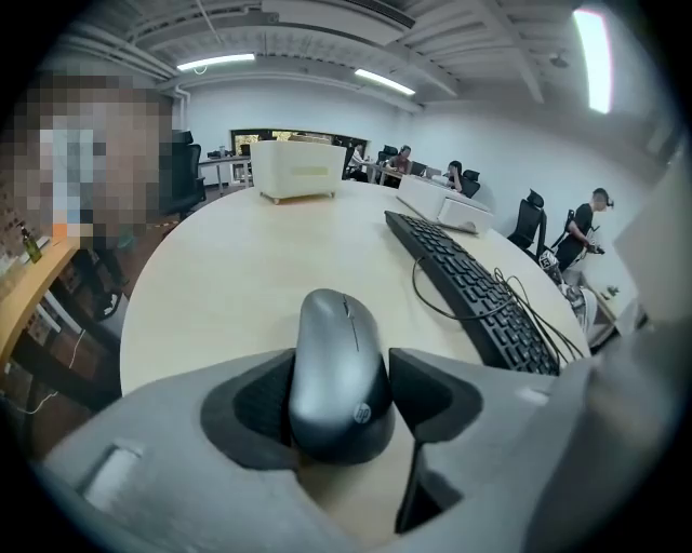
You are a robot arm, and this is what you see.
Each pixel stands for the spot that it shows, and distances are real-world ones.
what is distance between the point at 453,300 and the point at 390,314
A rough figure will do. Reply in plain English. 0.07 meters
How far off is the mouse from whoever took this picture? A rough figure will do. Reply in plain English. 0.07 meters from the camera.
